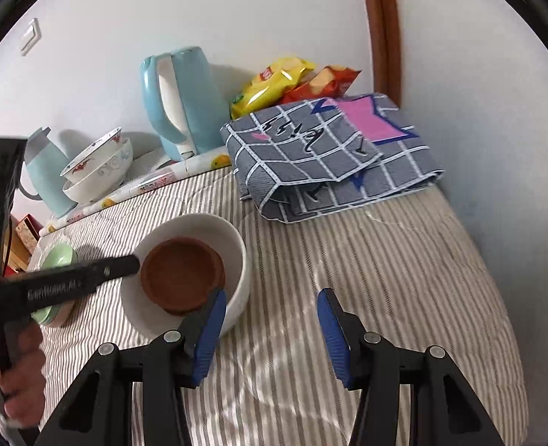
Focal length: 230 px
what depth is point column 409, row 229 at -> Maybe 229 mm.
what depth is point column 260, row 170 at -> Maybe 236 mm.
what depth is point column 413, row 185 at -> Maybe 252 mm.
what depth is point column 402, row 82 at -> Maybe 396 mm.
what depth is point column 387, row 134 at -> Maybe 270 mm.
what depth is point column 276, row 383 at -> Maybe 154 mm.
